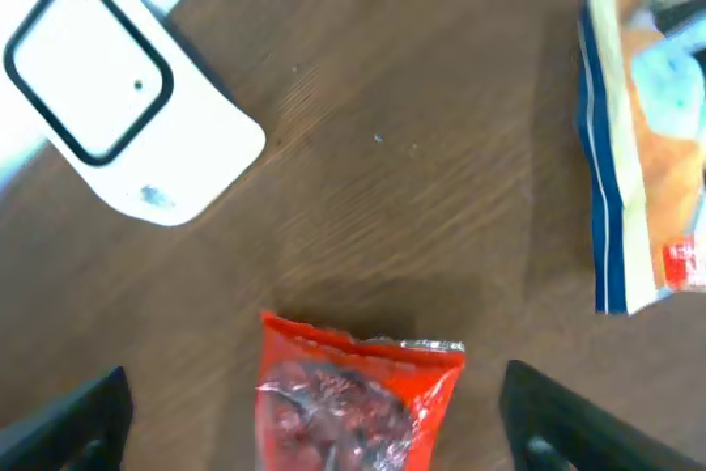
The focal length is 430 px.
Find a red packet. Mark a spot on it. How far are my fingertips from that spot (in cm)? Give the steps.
Where the fingertips would meet: pixel (314, 387), depth ≈ 9.5 cm
Red packet: pixel (360, 391), depth ≈ 20.9 cm
Forward = object depth - fingertip depth = 20.9 - 9.5 = 11.4 cm
Right of the fingertips ≈ 2.1 cm
Down from the fingertips ≈ 4.3 cm
Total distance = sqrt(forward^2 + right^2 + down^2) = sqrt(11.4^2 + 2.1^2 + 4.3^2) = 12.4 cm
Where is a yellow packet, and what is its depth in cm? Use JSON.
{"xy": [666, 156], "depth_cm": 15.8}
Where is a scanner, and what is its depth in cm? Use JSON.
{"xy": [114, 111], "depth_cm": 22.6}
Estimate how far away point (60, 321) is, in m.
0.330
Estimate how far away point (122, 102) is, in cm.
22.4
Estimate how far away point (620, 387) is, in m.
0.190
